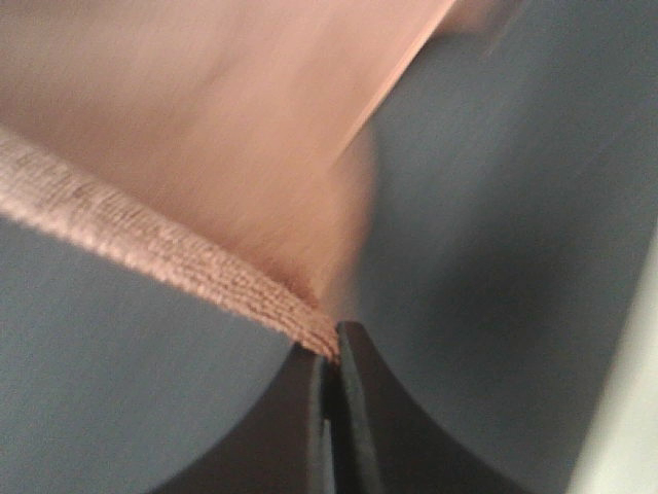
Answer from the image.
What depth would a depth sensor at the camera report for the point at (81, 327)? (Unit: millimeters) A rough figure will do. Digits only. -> 233
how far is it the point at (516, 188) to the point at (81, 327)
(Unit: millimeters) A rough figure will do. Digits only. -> 214
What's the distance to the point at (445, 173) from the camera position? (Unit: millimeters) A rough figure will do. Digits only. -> 250
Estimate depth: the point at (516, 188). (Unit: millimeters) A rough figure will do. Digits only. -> 252
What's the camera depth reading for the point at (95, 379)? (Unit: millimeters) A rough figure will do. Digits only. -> 232
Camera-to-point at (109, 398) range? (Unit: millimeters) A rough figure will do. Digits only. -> 232
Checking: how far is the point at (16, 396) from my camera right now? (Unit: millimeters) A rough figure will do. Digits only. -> 230
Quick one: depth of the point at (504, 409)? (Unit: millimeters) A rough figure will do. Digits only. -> 244
